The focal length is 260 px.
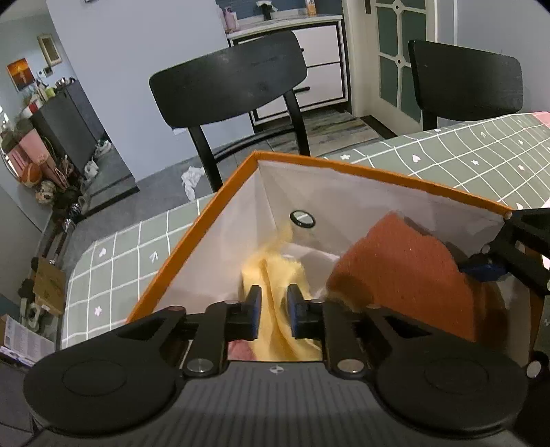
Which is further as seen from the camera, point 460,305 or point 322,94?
point 322,94

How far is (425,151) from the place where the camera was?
0.325 meters

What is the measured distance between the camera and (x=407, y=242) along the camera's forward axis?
0.149 m

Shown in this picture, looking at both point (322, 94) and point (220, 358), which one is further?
point (322, 94)

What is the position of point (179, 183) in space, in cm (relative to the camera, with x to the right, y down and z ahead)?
(-66.6, -30.7, 163.5)

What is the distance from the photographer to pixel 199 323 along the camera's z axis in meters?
0.086

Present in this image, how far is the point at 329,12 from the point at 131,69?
1.389m

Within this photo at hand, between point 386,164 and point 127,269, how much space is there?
1.219 feet

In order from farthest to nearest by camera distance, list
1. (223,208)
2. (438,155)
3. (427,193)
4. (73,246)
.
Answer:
(73,246) > (438,155) > (223,208) > (427,193)

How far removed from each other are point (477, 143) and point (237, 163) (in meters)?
1.503

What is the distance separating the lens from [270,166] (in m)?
0.193

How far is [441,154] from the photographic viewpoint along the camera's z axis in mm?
318

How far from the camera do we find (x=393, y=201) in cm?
16.6

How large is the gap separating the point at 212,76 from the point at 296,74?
9.16 inches

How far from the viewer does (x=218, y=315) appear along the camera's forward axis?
0.300ft

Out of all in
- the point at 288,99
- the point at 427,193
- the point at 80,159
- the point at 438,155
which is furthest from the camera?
the point at 80,159

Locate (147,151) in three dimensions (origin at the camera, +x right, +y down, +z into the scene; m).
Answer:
(-0.893, -0.534, 1.548)

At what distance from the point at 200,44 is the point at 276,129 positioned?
950 millimetres

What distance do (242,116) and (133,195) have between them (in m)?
0.984

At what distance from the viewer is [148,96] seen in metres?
1.272

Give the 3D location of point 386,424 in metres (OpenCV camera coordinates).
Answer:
(0.022, 0.039, 0.037)

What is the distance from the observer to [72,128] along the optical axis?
191.1 centimetres
